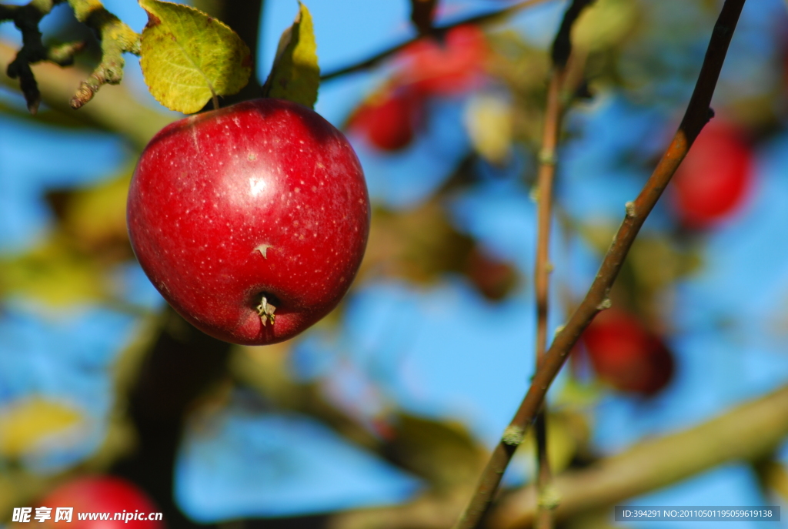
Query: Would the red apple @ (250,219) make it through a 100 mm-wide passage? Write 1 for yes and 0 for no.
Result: 1
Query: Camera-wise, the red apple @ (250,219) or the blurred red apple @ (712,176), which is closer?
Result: The red apple.
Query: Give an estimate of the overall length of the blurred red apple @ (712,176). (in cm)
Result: About 7.0 cm.
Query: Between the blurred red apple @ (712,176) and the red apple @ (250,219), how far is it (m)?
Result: About 0.452 m.
